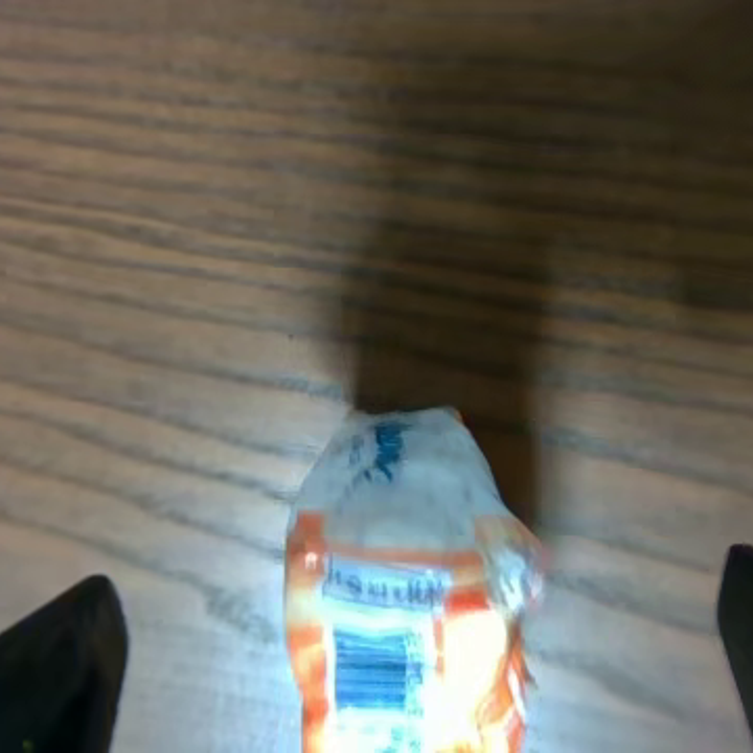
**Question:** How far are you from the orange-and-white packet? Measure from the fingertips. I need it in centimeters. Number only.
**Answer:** 1

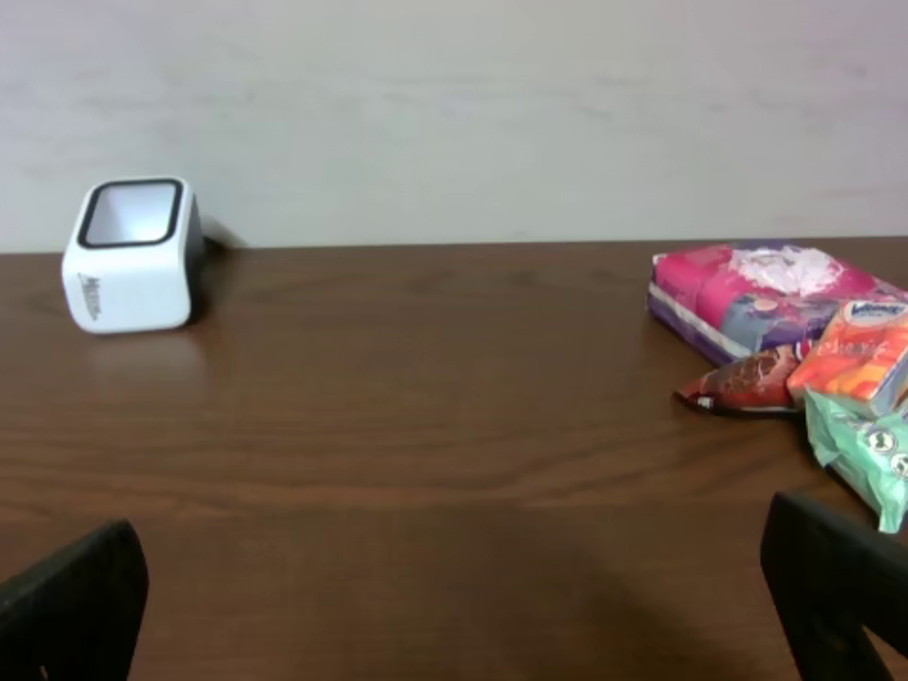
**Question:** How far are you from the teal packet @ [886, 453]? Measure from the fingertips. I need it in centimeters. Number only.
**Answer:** 31

